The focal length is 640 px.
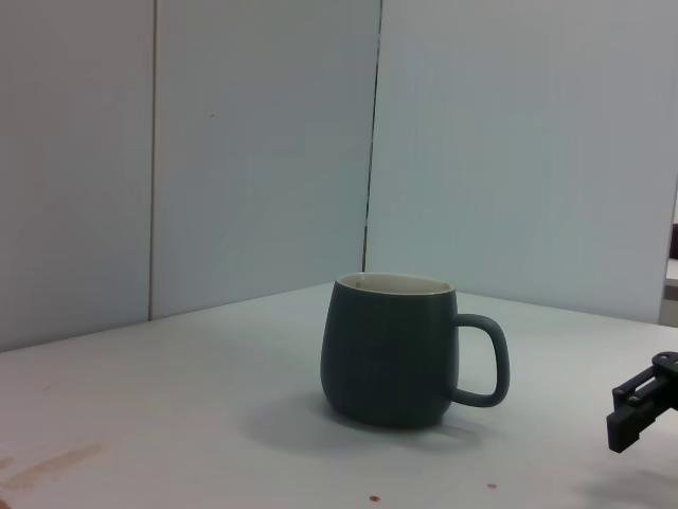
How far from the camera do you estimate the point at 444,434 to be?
41.2 cm

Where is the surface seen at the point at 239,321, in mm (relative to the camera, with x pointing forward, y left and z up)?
(674, 96, -67)

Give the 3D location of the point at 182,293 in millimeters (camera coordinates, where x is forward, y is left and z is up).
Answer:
(677, 156, -38)

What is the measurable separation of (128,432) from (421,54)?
0.680 m

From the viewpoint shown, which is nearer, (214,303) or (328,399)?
(328,399)

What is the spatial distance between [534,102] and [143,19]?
487 millimetres

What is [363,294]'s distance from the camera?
41.1cm

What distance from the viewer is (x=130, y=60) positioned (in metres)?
0.575

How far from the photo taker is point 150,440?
380mm

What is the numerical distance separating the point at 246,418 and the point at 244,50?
427 mm

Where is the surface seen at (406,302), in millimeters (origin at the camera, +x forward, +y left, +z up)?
(404, -47, -29)

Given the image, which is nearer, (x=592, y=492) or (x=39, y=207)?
(x=592, y=492)

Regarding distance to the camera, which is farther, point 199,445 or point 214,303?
point 214,303

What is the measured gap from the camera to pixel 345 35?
0.847m

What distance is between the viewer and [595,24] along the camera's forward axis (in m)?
0.775

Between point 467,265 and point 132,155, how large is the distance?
487 millimetres

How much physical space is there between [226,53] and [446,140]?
34.8 cm

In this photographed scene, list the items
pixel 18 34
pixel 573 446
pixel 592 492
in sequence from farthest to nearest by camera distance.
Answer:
pixel 18 34
pixel 573 446
pixel 592 492

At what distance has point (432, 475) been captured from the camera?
0.355m

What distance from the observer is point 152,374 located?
1.625ft

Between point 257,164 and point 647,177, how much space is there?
1.502 ft

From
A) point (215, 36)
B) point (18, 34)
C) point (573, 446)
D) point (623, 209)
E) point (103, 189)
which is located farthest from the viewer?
point (623, 209)

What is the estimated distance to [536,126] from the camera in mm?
823
